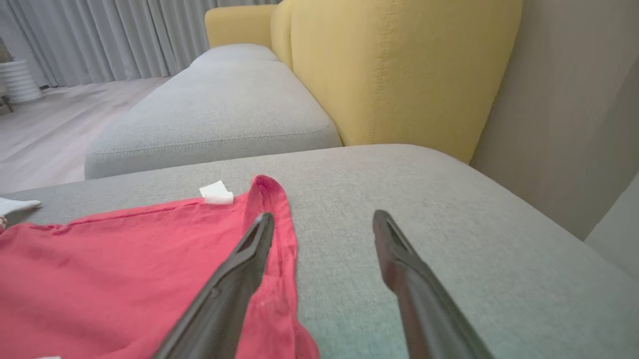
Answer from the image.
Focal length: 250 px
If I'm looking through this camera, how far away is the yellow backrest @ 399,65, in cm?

approx. 43.6 centimeters

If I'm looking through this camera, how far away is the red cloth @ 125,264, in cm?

approx. 17.7 centimeters

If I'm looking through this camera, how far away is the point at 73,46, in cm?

approx. 257.2 centimeters

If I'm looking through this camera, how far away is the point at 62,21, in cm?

approx. 242.6 centimeters

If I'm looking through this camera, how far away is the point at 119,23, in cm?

approx. 257.6 centimeters

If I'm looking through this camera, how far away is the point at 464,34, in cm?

approx. 41.8 centimeters

